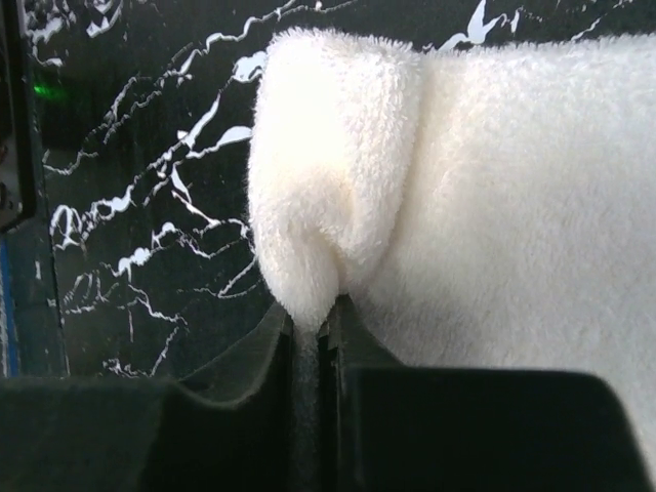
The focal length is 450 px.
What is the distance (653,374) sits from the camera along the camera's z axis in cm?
10.1

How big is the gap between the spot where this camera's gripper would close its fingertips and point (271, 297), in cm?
3.6

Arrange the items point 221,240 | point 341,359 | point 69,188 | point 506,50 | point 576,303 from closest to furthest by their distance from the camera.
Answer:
point 341,359, point 576,303, point 506,50, point 221,240, point 69,188

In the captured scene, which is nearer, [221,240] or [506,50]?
[506,50]

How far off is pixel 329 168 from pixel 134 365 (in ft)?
0.555

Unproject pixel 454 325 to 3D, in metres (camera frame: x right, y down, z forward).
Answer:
(0.036, 0.022, 0.124)

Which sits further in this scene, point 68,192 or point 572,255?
point 68,192

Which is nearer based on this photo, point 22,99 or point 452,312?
point 452,312

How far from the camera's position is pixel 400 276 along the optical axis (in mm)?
130

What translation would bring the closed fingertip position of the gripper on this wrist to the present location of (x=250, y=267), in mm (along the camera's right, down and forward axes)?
(-27, -10, 37)

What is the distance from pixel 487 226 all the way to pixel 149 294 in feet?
0.569

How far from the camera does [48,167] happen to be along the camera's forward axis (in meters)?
0.289

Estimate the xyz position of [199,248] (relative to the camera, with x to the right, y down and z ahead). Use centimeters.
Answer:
(-5.9, 0.1, 20.5)

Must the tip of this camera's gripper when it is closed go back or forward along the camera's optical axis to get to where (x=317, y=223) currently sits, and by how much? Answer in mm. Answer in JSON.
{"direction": "back", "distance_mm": 22}

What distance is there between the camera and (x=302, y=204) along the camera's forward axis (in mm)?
127

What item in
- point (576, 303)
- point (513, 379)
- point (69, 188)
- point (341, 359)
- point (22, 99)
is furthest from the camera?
point (22, 99)

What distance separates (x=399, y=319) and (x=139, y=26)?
8.18 inches

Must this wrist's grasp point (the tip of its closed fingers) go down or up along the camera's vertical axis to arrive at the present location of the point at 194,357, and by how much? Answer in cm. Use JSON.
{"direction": "down", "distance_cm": 3.3}

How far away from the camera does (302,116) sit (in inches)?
5.07

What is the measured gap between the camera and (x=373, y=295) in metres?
0.134

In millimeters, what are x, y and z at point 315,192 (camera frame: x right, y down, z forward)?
(-4, -15, 127)

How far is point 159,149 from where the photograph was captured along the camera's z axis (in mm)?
223

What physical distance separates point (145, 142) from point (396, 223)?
0.158 m

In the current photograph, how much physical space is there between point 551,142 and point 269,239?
7.9 centimetres

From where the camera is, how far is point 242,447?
0.171 ft

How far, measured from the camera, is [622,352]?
0.341ft

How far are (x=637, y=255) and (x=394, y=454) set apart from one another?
3.88 inches
